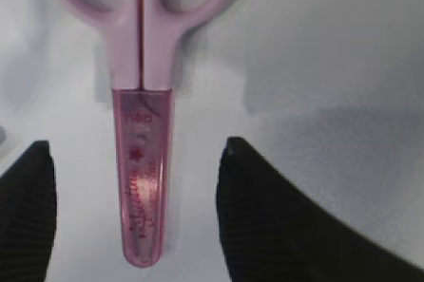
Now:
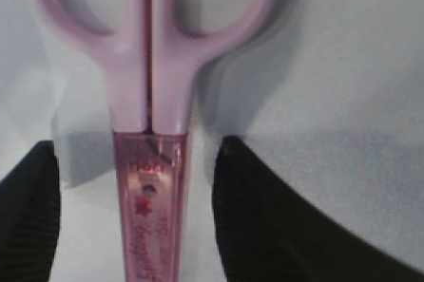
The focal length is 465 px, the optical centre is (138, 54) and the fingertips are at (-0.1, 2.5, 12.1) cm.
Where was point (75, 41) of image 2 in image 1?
[83, 17]
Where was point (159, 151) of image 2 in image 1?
[148, 104]
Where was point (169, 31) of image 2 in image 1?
[157, 8]
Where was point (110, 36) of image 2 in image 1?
[110, 12]
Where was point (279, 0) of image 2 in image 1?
out of view
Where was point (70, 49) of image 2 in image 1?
[78, 24]
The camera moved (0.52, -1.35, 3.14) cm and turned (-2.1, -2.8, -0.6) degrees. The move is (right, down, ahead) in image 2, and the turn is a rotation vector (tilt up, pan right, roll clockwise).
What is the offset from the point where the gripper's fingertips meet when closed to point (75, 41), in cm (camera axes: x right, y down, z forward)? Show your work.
Match in image 1: (83, 17)
Lens distortion: small
With the camera's turn undone = (83, 17) rotated by (2.1, 2.8, 0.6) degrees = (106, 0)
Parallax in y = 0 - 41 = -41 px
Pixels from centre = 0 - 54 = -54 px
Depth = (focal length * move down - pixels from centre * move ahead) / parallax = (465 * (-1.35) - (-54) * 3.14) / (-41) = (-627.75 - (-169.56)) / (-41) = -458.19 / (-41) = 11.2 cm
Right of the camera = (x - centre x) * depth / focal length = (75 - 138) * 11.2 / 465 = -1.5 cm
Down from the camera = (y - centre y) * depth / focal length = (41 - 54) * 11.2 / 465 = -0.3 cm
Offset = (right, down, depth) - fingertips = (-1.5, -0.3, 11.2) - (-0.1, 2.5, 12.1) = (-1.4, -2.8, -0.9) cm
Between the fingers? no
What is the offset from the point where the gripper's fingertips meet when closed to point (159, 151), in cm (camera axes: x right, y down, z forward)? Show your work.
Match in image 1: (148, 104)
Lens distortion: small
With the camera's turn undone = (148, 104) rotated by (2.1, 2.8, 0.6) degrees = (170, 87)
Parallax in y = 87 - 151 = -64 px
Pixels from centre = 87 - 54 = 33 px
Depth = (focal length * move down - pixels from centre * move ahead) / parallax = (465 * (-1.35) - 33 * 3.14) / (-64) = (-627.75 - 103.62) / (-64) = -731.37 / (-64) = 11.4 cm
Right of the camera = (x - centre x) * depth / focal length = (159 - 138) * 11.4 / 465 = 0.5 cm
Down from the camera = (y - centre y) * depth / focal length = (151 - 54) * 11.4 / 465 = 2.4 cm
Offset = (right, down, depth) - fingertips = (0.5, 2.4, 11.4) - (-0.1, 2.5, 12.1) = (0.6, -0.1, -0.7) cm
Between the fingers? yes
